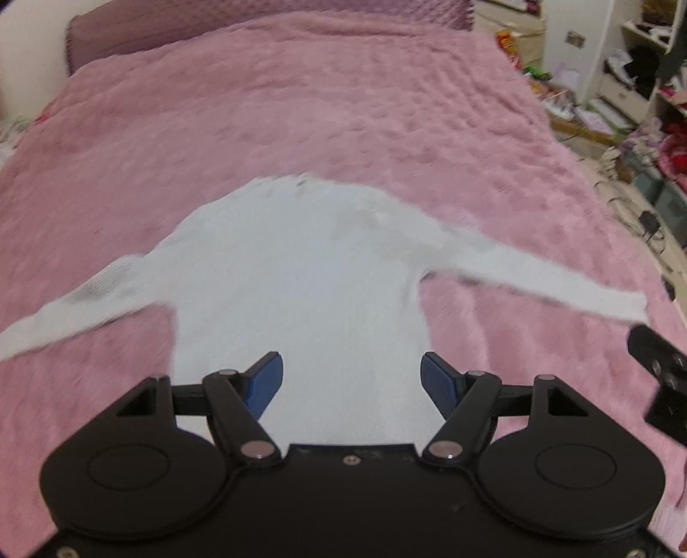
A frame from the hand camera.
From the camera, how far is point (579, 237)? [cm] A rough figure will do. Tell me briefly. From where the picture was taken, point (579, 237) is about 52 centimeters away.
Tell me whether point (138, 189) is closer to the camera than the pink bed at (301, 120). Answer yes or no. Yes
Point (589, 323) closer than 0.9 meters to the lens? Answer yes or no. Yes
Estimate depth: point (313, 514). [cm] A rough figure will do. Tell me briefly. Looking through the camera, point (313, 514) is about 4 centimeters away.
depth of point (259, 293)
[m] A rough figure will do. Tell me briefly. The distance between the lens and point (259, 293) is 0.42 meters.
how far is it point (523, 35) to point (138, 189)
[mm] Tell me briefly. A straight line from point (523, 35) to point (138, 189) would be 1794 millimeters long.
